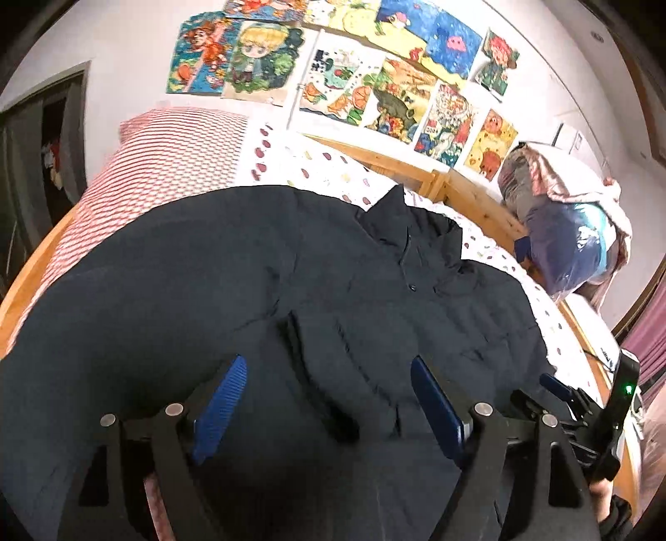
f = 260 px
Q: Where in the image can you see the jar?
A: Jar not found
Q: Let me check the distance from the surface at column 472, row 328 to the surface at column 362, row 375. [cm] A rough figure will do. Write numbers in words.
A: Twenty centimetres
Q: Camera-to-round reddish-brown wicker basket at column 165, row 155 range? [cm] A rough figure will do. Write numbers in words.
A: No round reddish-brown wicker basket in this image
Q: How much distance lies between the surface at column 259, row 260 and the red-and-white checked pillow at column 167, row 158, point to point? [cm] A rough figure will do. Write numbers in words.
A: Twenty centimetres
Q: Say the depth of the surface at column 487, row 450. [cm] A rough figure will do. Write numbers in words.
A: Five centimetres
